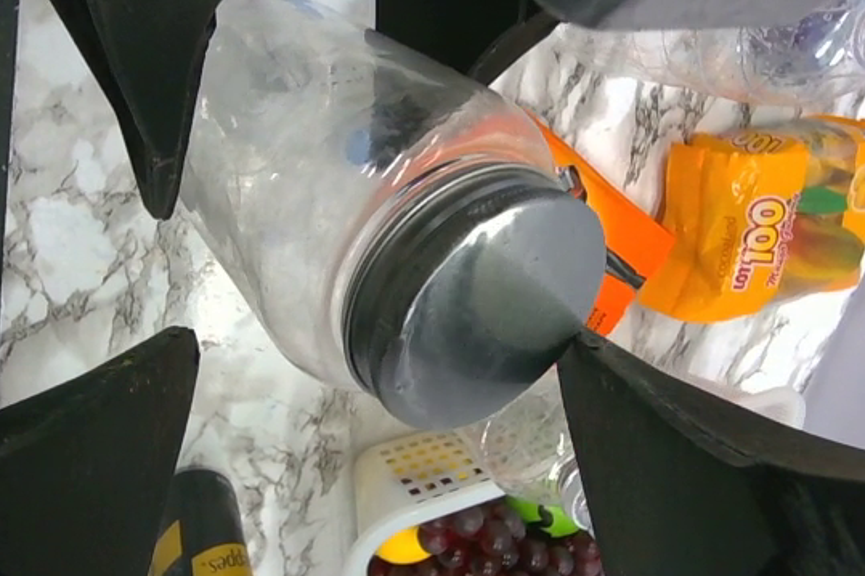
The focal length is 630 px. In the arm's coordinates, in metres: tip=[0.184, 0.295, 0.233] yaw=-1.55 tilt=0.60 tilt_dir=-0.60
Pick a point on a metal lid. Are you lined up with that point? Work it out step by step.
Metal lid: pixel (483, 291)
Going straight down, the gripper lands at: (373, 336)
Gap right in the image ≈ 0.007 m
Gap up in the image ≈ 0.028 m
Image right, in the arm's axes = (cos(yaw), sin(yaw)) = (cos(-1.55), sin(-1.55)) = (0.021, -1.000)
Image up, in the arm's axes = (-sin(yaw), cos(yaw)) = (1.000, 0.021)
Move = gap right × image right + gap up × image up = 0.007 × (0.021, -1.000) + 0.028 × (1.000, 0.021) = (0.028, -0.006) m
Goal = tip + move = (0.184, 0.295) + (0.028, -0.006) = (0.212, 0.289) m
Length of the move = √(0.028² + (-0.006)²) = 0.029 m
Lined up (within 0.02 m)? 0.029 ≥ 0.02, so no
